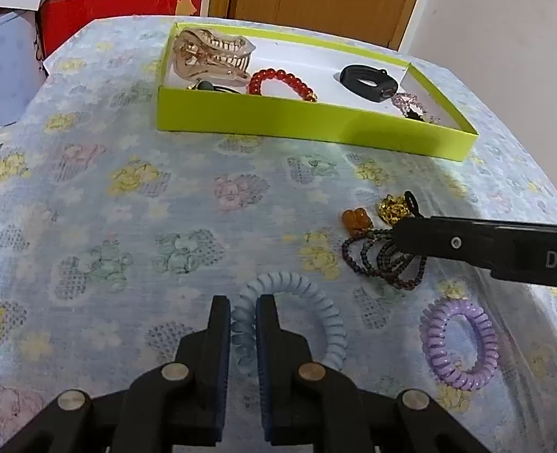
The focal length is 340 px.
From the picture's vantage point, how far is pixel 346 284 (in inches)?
6.67

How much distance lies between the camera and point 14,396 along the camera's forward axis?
3.59 inches

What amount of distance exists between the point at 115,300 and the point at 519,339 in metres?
0.237

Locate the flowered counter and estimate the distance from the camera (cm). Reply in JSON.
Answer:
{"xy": [136, 225], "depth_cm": 16.1}

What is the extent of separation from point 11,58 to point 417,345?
781 mm

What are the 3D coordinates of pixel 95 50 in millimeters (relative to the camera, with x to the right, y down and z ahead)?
(-188, -187, 283)

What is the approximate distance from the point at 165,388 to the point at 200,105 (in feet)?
0.589

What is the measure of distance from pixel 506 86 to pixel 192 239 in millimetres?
1401

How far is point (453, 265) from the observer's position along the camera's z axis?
0.648 feet

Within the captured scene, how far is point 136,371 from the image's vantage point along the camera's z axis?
0.383ft

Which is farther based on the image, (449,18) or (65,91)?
(449,18)

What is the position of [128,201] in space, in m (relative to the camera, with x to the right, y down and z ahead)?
(-0.080, -0.013, 0.169)

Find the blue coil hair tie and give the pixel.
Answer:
[290, 316]

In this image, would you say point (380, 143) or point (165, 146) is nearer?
point (165, 146)

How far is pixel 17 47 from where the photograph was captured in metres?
0.454

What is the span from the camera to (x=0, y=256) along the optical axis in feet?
0.413

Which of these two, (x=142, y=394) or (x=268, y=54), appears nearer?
(x=142, y=394)

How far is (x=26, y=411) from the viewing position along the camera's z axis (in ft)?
0.294

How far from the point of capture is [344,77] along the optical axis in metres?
0.317
